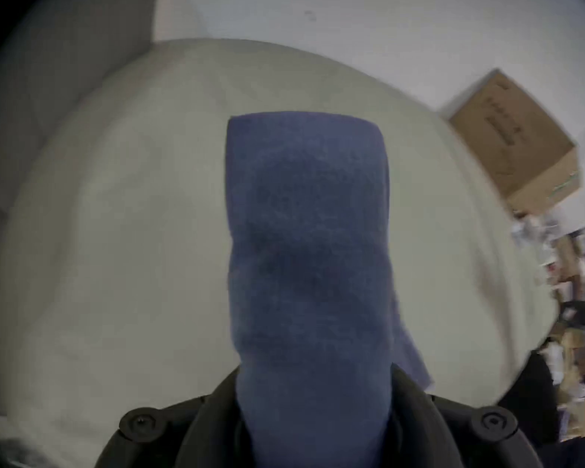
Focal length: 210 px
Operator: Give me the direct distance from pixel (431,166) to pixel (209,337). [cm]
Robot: 56.2 cm.
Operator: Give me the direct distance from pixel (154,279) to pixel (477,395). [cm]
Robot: 47.6 cm.
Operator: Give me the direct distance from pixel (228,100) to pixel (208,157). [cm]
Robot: 16.5 cm.
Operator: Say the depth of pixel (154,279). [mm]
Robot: 176 mm.
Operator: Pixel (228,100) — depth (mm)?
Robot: 334 mm.
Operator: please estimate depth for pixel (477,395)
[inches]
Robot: 6.9 in.
